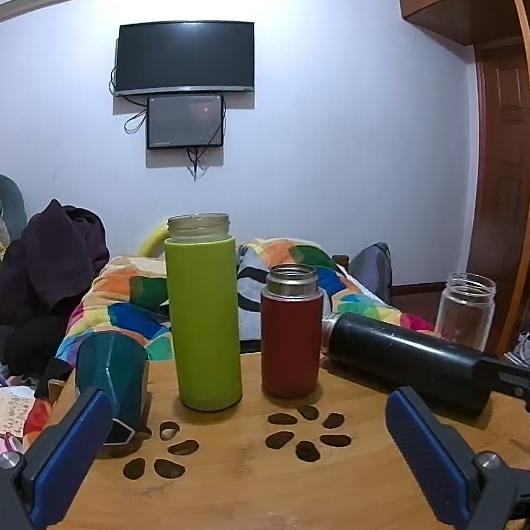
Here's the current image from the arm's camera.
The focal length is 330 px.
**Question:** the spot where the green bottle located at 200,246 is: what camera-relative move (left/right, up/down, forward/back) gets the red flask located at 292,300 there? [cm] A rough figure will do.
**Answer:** 8 left, then 4 up, then 3 back

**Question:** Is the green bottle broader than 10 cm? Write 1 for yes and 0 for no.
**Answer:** 0

